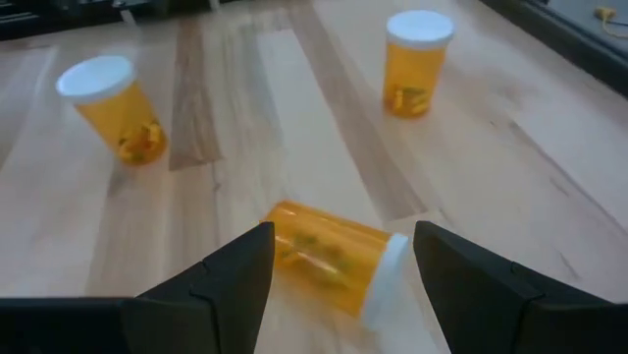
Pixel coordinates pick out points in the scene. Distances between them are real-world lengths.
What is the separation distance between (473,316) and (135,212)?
21.0 cm

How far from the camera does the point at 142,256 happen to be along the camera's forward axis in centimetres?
19.0

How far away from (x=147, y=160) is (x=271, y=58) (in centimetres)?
16.3

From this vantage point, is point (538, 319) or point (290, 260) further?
point (290, 260)

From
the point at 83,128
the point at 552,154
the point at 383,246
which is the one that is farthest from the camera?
the point at 83,128

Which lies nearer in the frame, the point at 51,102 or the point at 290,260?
the point at 290,260

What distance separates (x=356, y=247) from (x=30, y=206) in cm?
23.3

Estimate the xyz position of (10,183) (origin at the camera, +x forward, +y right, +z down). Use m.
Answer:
(0.237, -0.229, 0.002)

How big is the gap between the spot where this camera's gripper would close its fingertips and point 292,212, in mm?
57

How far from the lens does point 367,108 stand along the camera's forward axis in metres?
0.266

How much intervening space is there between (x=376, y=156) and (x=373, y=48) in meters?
0.155

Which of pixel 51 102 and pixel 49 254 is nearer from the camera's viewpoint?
pixel 49 254

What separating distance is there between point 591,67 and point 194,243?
0.351 metres

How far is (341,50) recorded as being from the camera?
33.0 centimetres

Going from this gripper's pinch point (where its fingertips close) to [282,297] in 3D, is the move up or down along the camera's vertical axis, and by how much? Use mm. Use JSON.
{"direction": "down", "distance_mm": 44}

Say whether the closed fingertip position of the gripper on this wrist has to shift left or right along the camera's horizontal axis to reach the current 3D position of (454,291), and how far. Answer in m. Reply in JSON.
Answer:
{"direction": "right", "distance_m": 0.025}

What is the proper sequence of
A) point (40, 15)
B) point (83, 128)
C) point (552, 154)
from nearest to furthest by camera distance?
point (552, 154)
point (83, 128)
point (40, 15)

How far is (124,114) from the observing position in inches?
8.32

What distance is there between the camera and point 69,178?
236mm

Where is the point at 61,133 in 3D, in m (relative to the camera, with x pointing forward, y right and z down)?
(0.272, -0.219, -0.041)

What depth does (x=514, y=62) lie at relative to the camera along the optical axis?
0.295 m

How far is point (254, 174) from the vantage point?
22.7 centimetres

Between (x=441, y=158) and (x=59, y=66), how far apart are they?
0.409 meters

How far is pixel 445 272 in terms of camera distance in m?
0.084

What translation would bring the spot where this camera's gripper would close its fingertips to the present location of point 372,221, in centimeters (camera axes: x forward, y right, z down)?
(8.7, 2.4, 0.7)

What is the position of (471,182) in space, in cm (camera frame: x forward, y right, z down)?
(21.1, 10.3, 0.1)

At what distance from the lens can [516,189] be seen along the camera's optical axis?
8.06 inches
